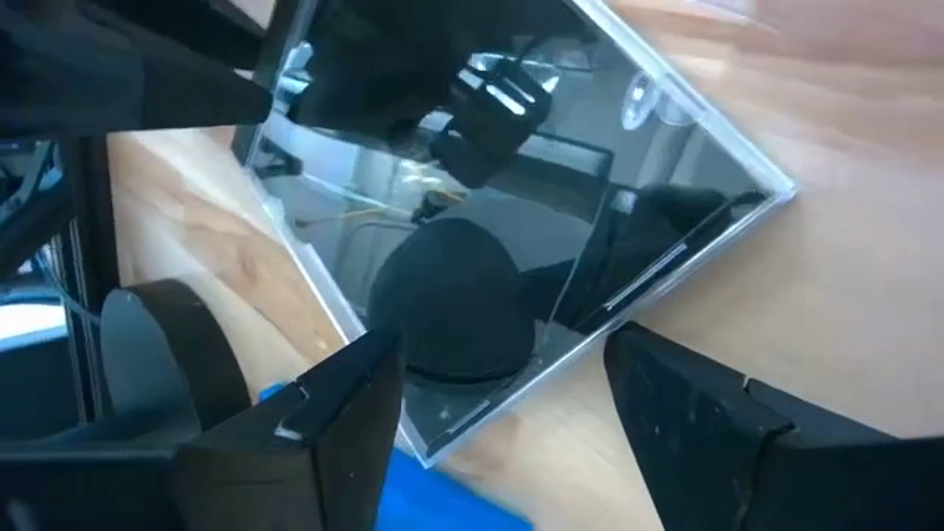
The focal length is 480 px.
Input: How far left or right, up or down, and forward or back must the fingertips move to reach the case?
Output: 0.0 centimeters to the left, 3.3 centimeters up, 2.8 centimeters forward
